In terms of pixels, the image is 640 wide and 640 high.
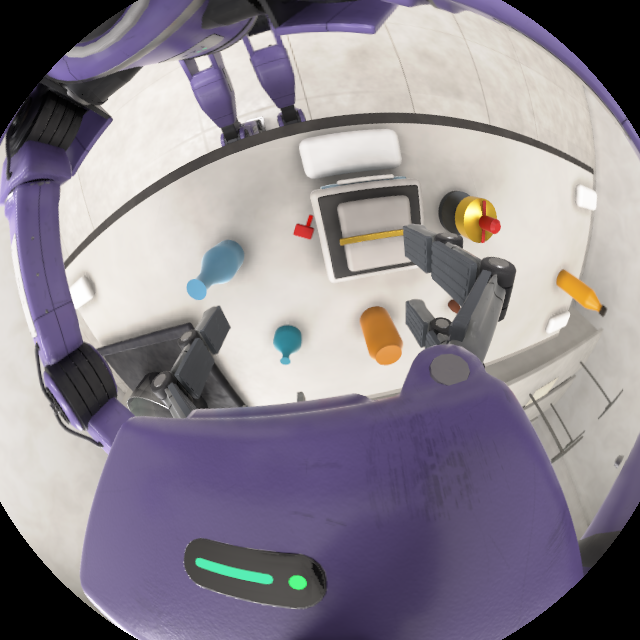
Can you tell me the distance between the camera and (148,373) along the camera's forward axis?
0.583 m

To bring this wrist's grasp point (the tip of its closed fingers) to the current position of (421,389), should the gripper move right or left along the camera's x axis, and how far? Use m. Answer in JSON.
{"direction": "right", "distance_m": 0.022}

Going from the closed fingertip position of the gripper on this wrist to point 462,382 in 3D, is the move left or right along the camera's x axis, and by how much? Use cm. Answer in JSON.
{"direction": "right", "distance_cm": 2.9}

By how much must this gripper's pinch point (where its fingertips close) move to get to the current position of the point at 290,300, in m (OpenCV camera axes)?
(-0.061, -0.029, 0.353)

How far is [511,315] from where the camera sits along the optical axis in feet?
1.808

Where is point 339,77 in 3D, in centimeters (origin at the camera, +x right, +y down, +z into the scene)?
(10.5, -131.2, 67.6)

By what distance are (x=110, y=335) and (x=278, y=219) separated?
2.372 feet

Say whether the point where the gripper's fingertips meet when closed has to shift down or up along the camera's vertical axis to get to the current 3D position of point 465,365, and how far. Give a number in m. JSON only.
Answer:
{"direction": "down", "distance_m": 0.023}

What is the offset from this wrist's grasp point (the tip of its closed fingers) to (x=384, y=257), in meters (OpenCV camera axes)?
(0.106, -0.082, 0.180)

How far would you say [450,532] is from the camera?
0.043 ft

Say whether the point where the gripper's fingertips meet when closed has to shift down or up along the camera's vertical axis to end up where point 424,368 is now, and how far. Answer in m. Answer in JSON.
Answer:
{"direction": "down", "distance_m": 0.024}

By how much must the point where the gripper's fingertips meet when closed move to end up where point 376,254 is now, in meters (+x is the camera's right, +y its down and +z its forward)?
(0.092, -0.085, 0.177)

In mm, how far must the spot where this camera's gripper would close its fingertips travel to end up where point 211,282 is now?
249

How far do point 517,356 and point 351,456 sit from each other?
1.880 m

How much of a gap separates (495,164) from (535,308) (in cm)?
55.1

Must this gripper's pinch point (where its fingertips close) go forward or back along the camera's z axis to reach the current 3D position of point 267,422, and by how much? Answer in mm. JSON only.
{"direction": "back", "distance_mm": 113}

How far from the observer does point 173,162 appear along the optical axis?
88.5cm

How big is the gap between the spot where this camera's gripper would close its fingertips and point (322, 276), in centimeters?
33.1

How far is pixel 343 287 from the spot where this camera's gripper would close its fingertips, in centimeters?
34.8

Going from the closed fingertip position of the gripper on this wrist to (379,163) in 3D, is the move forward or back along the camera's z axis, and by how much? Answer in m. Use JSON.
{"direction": "forward", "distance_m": 0.162}
